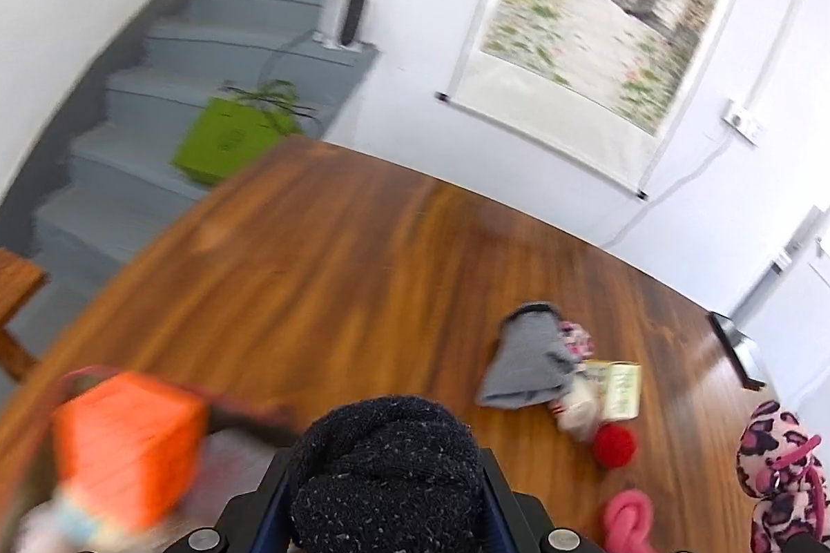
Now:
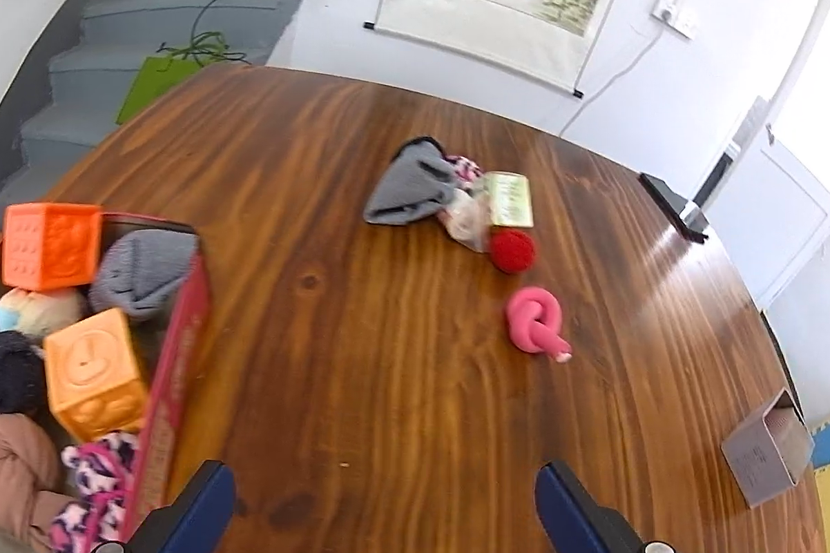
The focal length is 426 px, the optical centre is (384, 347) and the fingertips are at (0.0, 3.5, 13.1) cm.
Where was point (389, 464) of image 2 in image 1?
out of view
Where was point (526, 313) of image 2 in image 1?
[624, 521]
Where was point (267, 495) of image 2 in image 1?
out of view
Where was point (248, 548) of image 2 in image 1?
out of view
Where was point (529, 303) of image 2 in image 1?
[627, 509]
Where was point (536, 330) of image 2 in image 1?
[631, 539]
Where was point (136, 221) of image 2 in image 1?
[242, 413]
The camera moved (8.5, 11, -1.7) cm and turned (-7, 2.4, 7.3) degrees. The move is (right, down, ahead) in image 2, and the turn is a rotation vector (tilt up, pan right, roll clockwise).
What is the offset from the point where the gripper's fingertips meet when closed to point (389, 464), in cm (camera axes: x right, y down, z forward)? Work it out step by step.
Same point in image 1: out of view, so can't triangulate
Estimated depth ≈ 25.4 cm
Right of the camera ≈ 0.3 cm
Down from the camera ≈ 7.2 cm
Offset = (right, down, depth) − fingertips = (0.3, 7.2, 25.4) − (0.0, 3.5, 13.1) = (0.3, 3.7, 12.3) cm
Is that point where the fingertips would close? no
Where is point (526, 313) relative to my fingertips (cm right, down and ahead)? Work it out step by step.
Same point in image 1: (624, 521)
Lens distortion: too large to triangulate
Estimated depth ≈ 32.0 cm
Right of the camera ≈ 11.2 cm
Down from the camera ≈ -2.7 cm
Offset = (right, down, depth) − fingertips = (11.2, -2.7, 32.0) − (0.0, 3.5, 13.1) = (11.2, -6.2, 18.9) cm
Is that point where the fingertips would close? no
